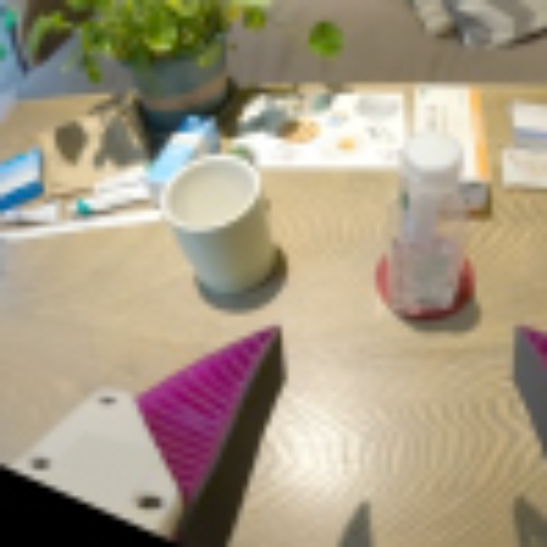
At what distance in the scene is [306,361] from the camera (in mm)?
400

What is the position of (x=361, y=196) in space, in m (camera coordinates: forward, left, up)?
(0.496, -0.092, 0.081)

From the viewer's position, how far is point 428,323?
39.7cm

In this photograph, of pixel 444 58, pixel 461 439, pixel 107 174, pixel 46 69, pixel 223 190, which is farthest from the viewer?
pixel 46 69

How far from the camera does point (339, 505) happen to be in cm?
32.5

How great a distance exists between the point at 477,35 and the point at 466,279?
35.09 inches

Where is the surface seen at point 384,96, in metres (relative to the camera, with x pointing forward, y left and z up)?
(0.589, -0.141, 0.230)

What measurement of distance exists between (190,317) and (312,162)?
0.226m

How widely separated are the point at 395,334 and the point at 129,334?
24.0 centimetres

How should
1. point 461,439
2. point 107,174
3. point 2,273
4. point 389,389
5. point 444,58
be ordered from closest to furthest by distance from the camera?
point 461,439
point 389,389
point 2,273
point 107,174
point 444,58

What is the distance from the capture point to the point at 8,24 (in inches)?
51.80

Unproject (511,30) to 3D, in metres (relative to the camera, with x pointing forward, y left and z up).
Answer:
(0.970, -0.572, 0.588)

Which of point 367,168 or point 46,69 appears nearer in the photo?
point 367,168

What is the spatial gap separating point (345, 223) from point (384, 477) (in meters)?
0.252

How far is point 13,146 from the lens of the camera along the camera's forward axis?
2.185 feet

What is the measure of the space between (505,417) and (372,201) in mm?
256

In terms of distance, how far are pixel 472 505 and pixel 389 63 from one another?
990mm

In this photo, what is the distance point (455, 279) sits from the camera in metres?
0.362

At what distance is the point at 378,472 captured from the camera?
0.335 m

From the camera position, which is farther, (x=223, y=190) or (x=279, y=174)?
(x=279, y=174)

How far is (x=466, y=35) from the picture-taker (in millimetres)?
1026

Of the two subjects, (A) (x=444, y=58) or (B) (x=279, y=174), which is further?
(A) (x=444, y=58)

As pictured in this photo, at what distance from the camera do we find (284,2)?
4.048ft
